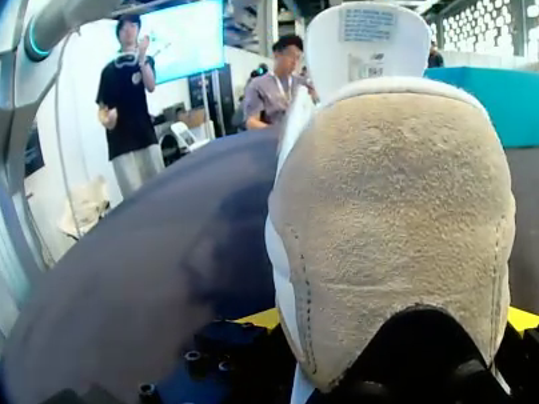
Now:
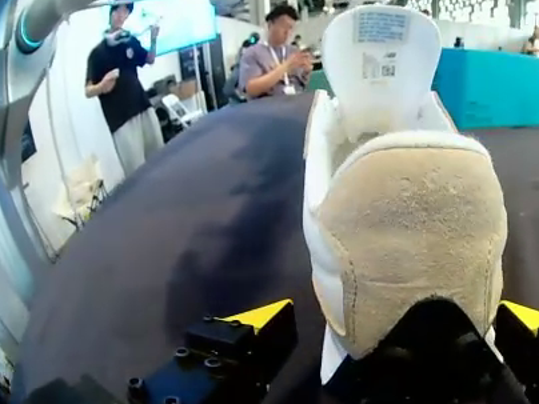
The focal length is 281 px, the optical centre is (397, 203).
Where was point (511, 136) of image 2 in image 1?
[519, 155]
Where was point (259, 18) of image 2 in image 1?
[267, 49]
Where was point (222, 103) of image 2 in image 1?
[230, 133]
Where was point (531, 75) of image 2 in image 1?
[537, 90]
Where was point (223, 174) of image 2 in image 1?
[219, 195]
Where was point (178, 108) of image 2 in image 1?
[186, 136]
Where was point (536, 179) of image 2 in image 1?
out of view
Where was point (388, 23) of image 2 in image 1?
[375, 21]
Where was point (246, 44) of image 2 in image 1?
[254, 75]
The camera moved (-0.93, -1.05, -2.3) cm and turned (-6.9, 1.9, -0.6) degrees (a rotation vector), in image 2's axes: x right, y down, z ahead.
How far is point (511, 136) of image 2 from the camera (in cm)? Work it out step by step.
Same point in image 1: (519, 155)
Lens distortion: too large to triangulate
Depth by eye ≈ 42.9 cm
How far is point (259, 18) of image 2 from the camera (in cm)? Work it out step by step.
Same point in image 1: (267, 49)
Lens distortion: too large to triangulate
Depth by eye ≈ 426.7 cm
